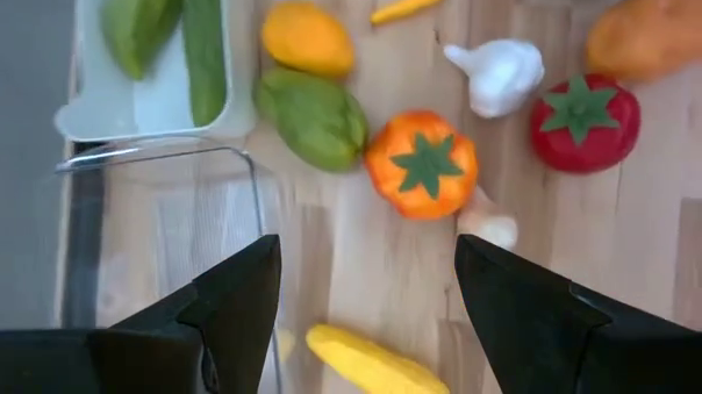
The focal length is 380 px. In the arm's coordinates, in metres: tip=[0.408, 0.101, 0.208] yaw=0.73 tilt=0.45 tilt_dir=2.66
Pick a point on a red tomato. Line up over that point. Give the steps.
Red tomato: at (584, 127)
Spot straight below the gripper: (388, 230)
Gap right in the picture ≈ 0.126 m
Gap up in the picture ≈ 0.069 m
Picture right, in the arm's axes = (cos(yaw), sin(yaw)) = (cos(0.73), sin(0.73)) = (0.745, 0.667)
Picture up, in the arm's axes = (-sin(yaw), cos(yaw)) = (-0.667, 0.745)
Move = gap right · picture right + gap up · picture up = 0.126 · (0.745, 0.667) + 0.069 · (-0.667, 0.745) = (0.048, 0.135) m
Goal = tip + move = (0.408, 0.101) + (0.048, 0.135) = (0.456, 0.236) m
Length of the move = √(0.048² + 0.135²) = 0.143 m
Lined up already (within 0.02 m)? 0.143 ≥ 0.02, so no
